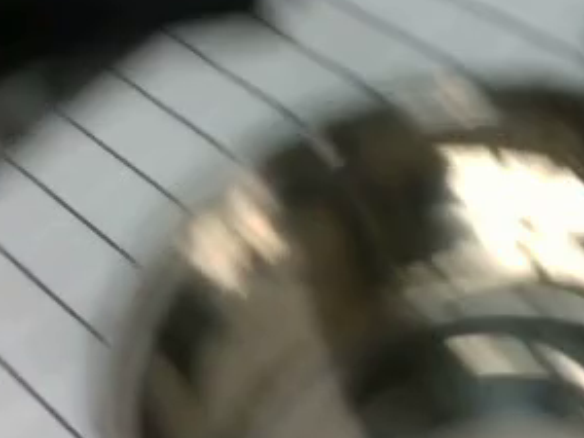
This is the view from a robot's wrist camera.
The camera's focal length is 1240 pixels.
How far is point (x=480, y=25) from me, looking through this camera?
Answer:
0.682 meters.
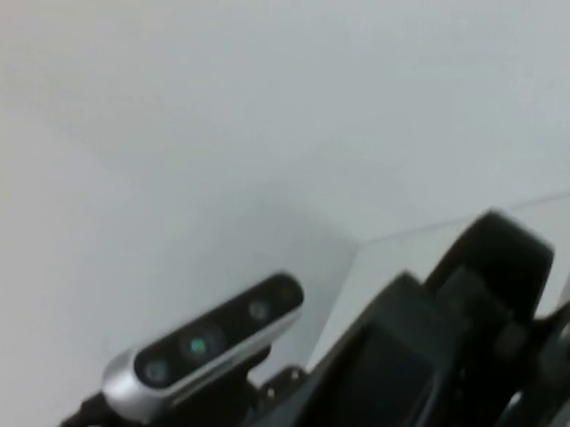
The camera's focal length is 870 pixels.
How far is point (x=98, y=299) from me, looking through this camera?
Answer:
0.949 meters.
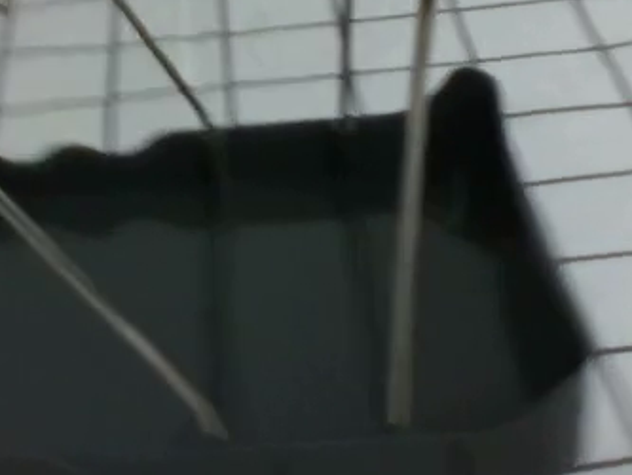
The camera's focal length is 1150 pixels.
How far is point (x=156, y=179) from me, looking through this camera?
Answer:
0.399 meters.
